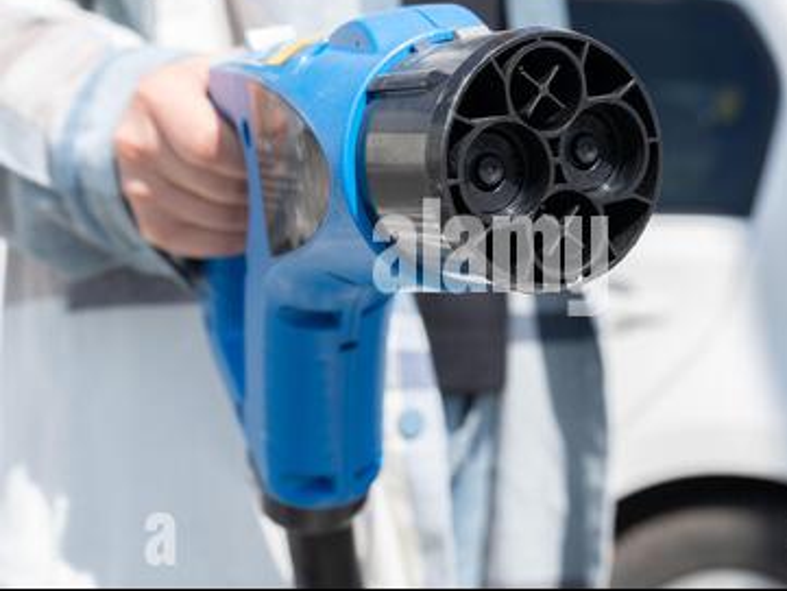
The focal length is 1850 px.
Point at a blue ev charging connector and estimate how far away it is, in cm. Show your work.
Pixel: (380, 166)
Endpoints: (236, 411), (541, 31)
Span in the image = sqrt((541 - 236)^2 + (411 - 31)^2) = 487 px
Physical span: about 14.1 cm
Depth = focal length * physical span / span in the image = 1850 * 14.1 / 487 = 53.6 cm
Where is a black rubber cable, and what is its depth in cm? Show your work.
Pixel: (325, 559)
Endpoints: (291, 546), (360, 572)
Span in the image = sqrt((360 - 291)^2 + (572 - 546)^2) = 74 px
Physical span: about 2.7 cm
Depth = focal length * physical span / span in the image = 1850 * 2.7 / 74 = 67.5 cm
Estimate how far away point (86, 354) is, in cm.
72.8
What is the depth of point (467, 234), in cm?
48.8
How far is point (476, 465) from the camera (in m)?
0.79
